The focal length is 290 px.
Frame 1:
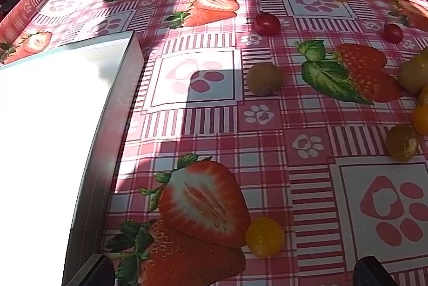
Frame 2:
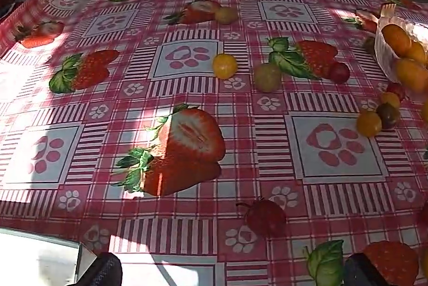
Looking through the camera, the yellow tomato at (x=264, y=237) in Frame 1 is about 5 inches away.
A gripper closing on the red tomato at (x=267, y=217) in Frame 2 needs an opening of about 1 inch.
